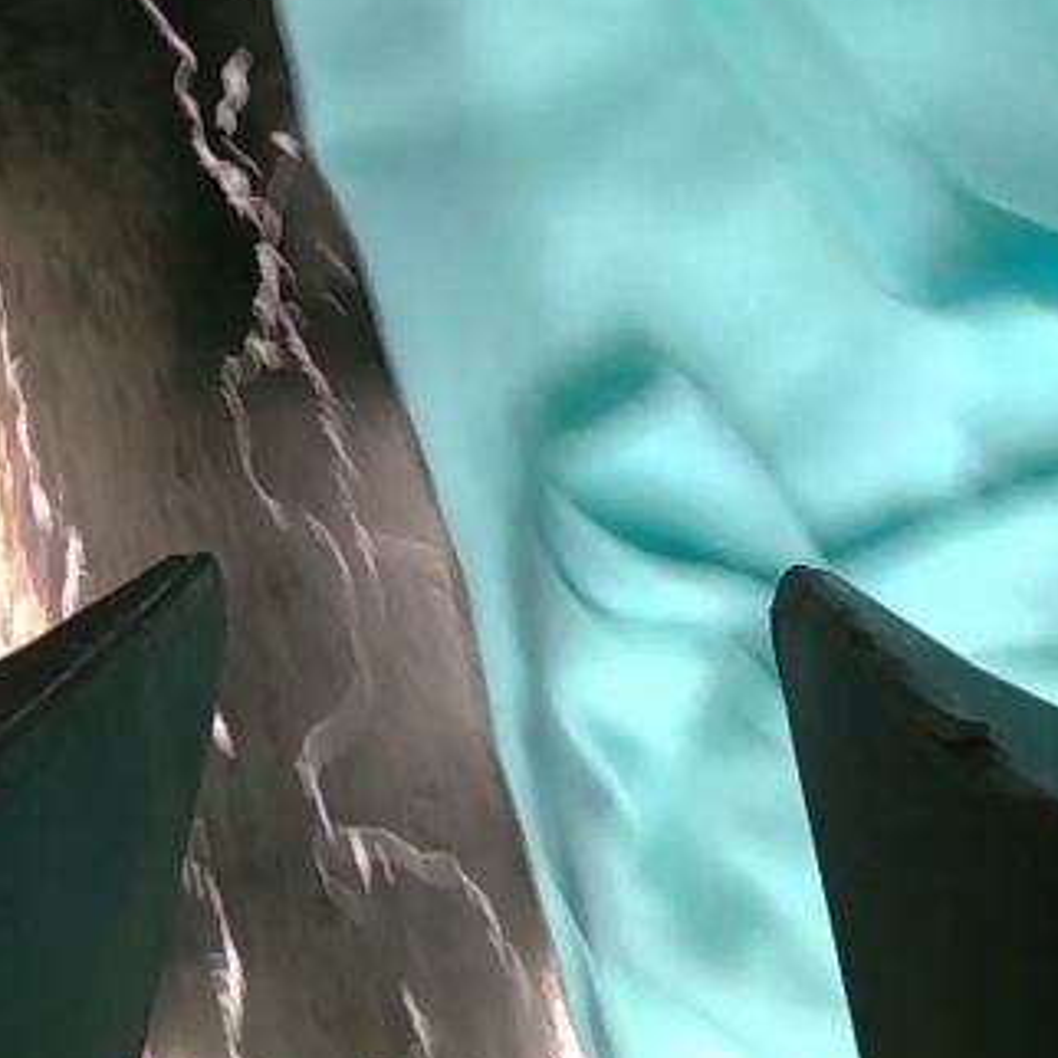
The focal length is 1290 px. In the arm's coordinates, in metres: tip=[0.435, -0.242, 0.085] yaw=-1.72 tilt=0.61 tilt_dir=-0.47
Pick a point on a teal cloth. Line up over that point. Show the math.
Teal cloth: at (931, 100)
Going straight down, the gripper lands at: (404, 414)
Offset right in the image ≈ 0.091 m
Offset up in the image ≈ 0.054 m
Image right, in the arm's axes = (cos(yaw), sin(yaw)) = (cos(-1.72), sin(-1.72)) = (-0.149, -0.989)
Image up, in the arm's axes = (-sin(yaw), cos(yaw)) = (0.989, -0.149)
Move = offset right * image right + offset up * image up = 0.091 * (-0.149, -0.989) + 0.054 * (0.989, -0.149) = (0.040, -0.098) m
Target = tip + move = (0.435, -0.242) + (0.040, -0.098) = (0.475, -0.340) m
Distance to move = sqrt(0.040^2 + (-0.098)^2) = 0.106 m
Lined up to begin with (within 0.02 m)? 0.106 >= 0.02, so no
